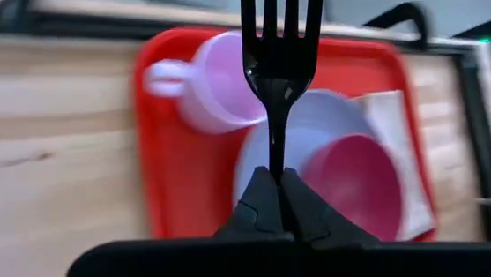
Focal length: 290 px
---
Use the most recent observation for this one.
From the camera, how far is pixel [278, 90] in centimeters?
Approx. 10.3cm.
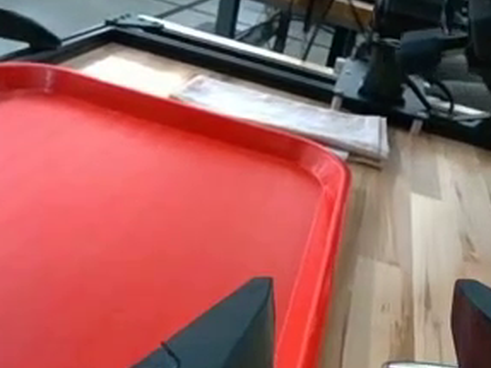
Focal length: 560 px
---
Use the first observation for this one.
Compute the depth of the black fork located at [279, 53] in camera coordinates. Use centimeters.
Approx. 10.1cm.
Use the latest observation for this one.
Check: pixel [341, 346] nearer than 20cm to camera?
No.
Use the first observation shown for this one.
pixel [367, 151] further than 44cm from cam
No.
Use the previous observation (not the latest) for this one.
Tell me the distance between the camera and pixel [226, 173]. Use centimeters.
Approx. 33.8cm.
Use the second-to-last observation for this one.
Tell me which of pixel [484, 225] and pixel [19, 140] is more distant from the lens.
Pixel [484, 225].
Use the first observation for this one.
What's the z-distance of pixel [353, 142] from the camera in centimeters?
Approx. 32.9cm.
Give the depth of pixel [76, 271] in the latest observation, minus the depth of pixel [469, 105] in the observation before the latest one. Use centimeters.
-23.2cm.
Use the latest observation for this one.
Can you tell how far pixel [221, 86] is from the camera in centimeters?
Approx. 69.1cm.
